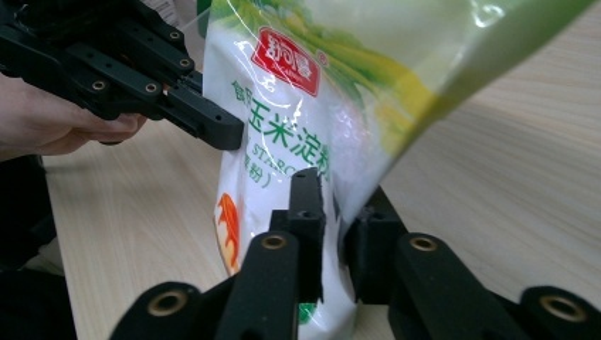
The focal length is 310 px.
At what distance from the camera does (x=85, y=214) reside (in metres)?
0.30

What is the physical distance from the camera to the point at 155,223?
0.854ft

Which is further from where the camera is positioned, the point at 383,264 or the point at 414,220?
the point at 414,220

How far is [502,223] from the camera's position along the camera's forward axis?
0.17 meters

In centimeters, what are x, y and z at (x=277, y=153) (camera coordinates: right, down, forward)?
(-0.8, -0.7, 11.6)

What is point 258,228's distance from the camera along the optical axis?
11.7 centimetres

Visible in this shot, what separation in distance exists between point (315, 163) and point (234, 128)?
58 millimetres

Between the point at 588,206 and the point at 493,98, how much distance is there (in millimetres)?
88

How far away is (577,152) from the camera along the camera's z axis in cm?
17.4

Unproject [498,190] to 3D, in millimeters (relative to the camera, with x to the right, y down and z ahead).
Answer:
(115, 11, 177)

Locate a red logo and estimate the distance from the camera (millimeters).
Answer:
[287,60], 118 millimeters

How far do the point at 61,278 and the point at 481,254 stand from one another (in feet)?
1.48

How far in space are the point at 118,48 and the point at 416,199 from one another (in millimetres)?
199

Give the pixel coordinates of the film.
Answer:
(333, 206)

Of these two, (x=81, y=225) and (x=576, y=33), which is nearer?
(x=576, y=33)

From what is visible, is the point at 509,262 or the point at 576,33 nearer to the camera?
the point at 509,262

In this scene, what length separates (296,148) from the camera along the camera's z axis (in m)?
0.11

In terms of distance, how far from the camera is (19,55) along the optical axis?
0.15 metres

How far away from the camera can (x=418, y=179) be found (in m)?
0.20
